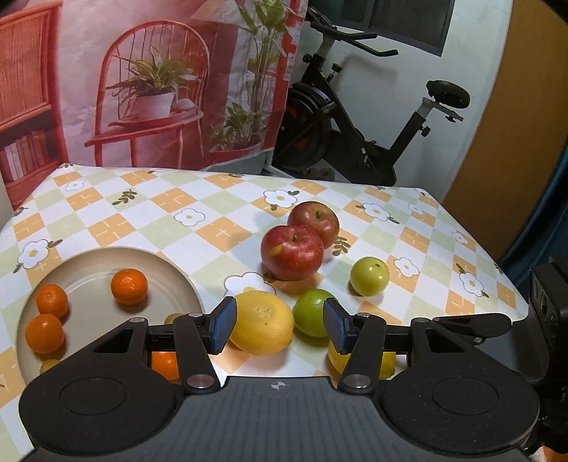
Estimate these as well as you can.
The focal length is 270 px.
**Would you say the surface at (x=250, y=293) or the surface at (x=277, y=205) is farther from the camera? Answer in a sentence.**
When the surface at (x=250, y=293) and the surface at (x=277, y=205) are compared by camera distance, the farther is the surface at (x=277, y=205).

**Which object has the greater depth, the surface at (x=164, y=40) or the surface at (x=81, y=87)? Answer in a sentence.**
Of the surface at (x=164, y=40) and the surface at (x=81, y=87), the one sitting further away is the surface at (x=164, y=40).

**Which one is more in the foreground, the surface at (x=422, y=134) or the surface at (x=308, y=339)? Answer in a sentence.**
For the surface at (x=422, y=134) versus the surface at (x=308, y=339), closer to the camera is the surface at (x=308, y=339).

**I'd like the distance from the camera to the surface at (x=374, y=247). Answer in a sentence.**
Relative to the camera, the surface at (x=374, y=247) sits at a depth of 15.0 in.

